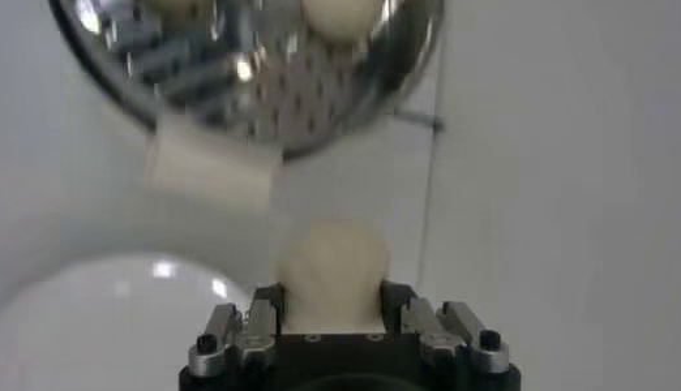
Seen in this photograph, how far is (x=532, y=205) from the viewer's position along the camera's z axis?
0.632m

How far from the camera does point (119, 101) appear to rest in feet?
0.952

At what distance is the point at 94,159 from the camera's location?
42.2 cm

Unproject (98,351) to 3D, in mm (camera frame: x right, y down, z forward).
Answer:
(-238, 153, 405)

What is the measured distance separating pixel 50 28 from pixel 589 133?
687 millimetres

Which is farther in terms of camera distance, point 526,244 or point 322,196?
point 526,244

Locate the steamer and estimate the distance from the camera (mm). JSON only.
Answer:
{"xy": [285, 104], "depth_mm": 364}

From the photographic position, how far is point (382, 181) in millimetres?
579

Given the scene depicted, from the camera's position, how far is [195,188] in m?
0.279

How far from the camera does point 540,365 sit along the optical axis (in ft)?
1.918

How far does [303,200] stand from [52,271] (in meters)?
0.275

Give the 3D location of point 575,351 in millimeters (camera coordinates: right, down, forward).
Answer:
(315, 209, 593)

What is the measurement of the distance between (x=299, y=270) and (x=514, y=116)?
0.503m

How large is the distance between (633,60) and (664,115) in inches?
3.74

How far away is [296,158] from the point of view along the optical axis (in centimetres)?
32.0

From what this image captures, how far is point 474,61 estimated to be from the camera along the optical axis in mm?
625

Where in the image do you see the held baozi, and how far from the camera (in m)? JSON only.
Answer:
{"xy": [332, 270], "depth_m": 0.222}

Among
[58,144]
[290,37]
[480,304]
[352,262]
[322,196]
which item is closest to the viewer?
[352,262]

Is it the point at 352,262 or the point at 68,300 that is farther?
the point at 68,300
